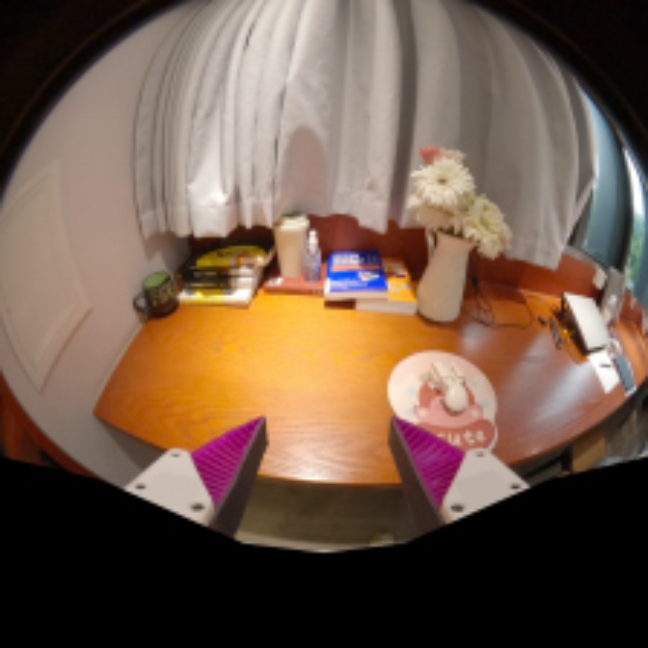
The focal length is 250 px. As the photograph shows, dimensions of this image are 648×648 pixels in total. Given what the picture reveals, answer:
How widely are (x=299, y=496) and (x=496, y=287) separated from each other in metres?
1.122

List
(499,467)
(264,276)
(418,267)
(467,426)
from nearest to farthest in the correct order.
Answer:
1. (499,467)
2. (467,426)
3. (264,276)
4. (418,267)

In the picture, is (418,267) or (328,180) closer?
(328,180)

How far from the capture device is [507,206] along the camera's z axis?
1.513 feet

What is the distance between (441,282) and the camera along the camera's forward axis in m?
0.527

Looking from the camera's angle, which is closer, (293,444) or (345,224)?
(293,444)

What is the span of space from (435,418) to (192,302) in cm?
62.2

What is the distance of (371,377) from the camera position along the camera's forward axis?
454mm

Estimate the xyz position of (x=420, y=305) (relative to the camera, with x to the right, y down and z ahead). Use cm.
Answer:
(23.1, -4.3, 57.7)

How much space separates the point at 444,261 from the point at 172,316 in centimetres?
67.4

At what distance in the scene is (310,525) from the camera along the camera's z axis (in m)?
0.791

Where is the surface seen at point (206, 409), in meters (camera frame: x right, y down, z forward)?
(-0.206, 0.150, 0.390)

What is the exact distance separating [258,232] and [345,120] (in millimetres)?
409

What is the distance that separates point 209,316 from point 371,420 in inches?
17.37

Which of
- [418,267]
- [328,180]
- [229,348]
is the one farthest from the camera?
[418,267]

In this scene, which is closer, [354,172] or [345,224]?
[354,172]

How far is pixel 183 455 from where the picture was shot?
0.302ft

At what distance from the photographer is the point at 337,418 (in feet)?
1.282

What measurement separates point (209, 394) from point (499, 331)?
0.693 meters

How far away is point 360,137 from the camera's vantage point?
0.489 meters

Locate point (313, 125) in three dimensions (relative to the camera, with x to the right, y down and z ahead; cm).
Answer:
(-2.2, -40.5, 40.0)

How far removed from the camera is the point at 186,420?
1.206 ft

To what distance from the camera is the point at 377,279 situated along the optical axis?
0.593 m
